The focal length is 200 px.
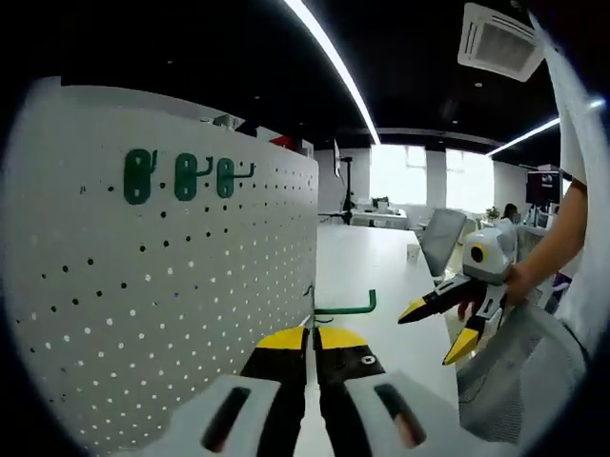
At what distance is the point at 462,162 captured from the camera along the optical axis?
4.243 metres

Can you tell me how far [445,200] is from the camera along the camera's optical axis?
15.323ft

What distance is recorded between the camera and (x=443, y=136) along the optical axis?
12.289 ft

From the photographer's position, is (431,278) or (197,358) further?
(431,278)

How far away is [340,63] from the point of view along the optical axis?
1697 millimetres

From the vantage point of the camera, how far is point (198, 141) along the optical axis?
16.4 cm

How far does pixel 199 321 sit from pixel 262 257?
13.1 centimetres

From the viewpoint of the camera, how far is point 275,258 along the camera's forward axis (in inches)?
12.53

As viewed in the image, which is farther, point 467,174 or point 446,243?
point 467,174

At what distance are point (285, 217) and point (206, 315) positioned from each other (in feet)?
0.655

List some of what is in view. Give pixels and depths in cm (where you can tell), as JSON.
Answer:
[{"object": "hook", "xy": [347, 309]}, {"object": "pegboard", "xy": [143, 286], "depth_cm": 12.6}]

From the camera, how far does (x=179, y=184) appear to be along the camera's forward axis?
0.506 feet

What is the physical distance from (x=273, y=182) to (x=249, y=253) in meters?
0.111

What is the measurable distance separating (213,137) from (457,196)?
6173 millimetres

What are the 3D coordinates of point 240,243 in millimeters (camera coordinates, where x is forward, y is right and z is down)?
(242, -83, 13)

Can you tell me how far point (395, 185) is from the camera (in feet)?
16.698

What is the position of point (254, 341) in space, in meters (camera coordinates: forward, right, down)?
(0.279, -0.083, 0.172)

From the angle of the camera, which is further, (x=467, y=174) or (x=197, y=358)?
(x=467, y=174)
